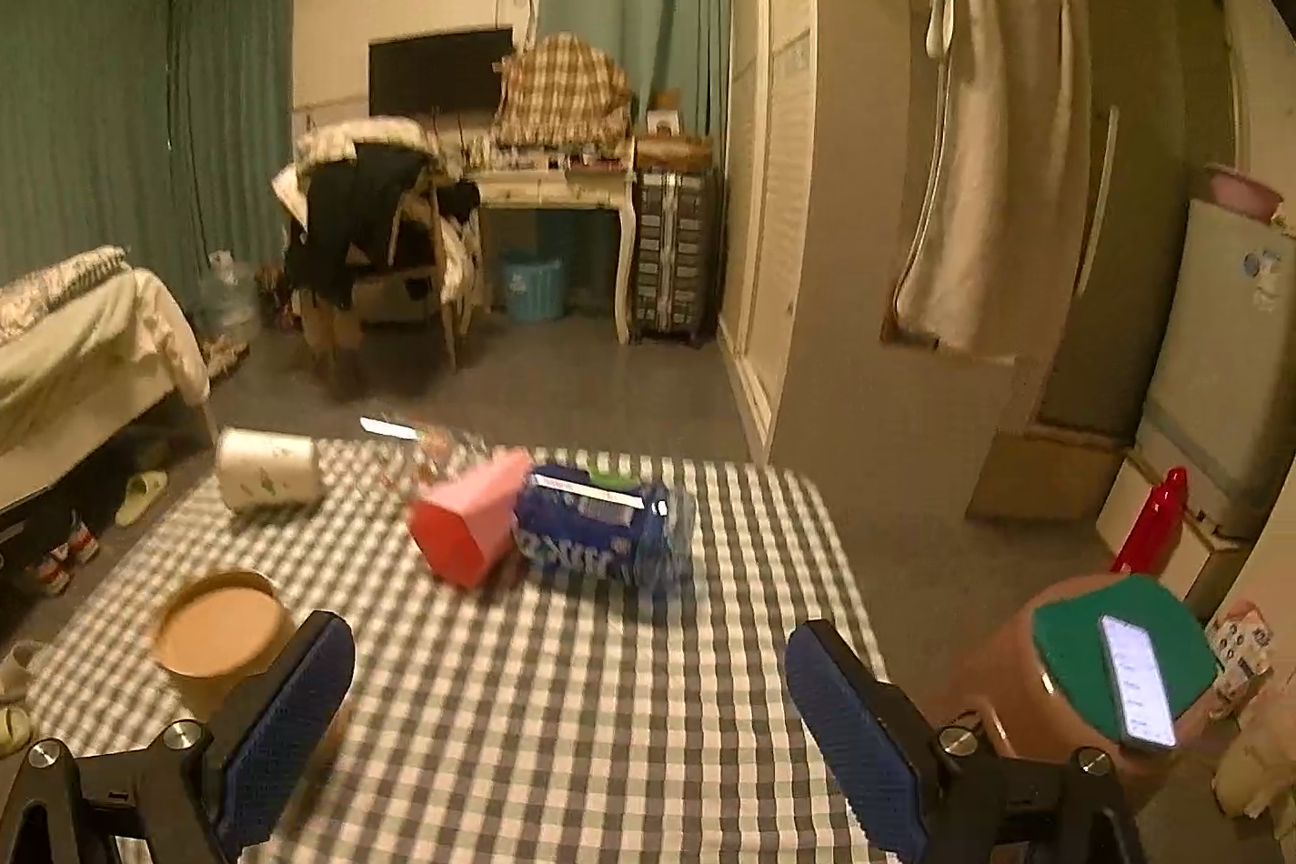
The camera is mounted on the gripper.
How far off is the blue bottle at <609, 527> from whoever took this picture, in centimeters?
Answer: 33.9 cm.
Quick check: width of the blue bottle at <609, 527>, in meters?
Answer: 0.064 m.
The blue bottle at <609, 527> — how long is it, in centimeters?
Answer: 11.4 cm.
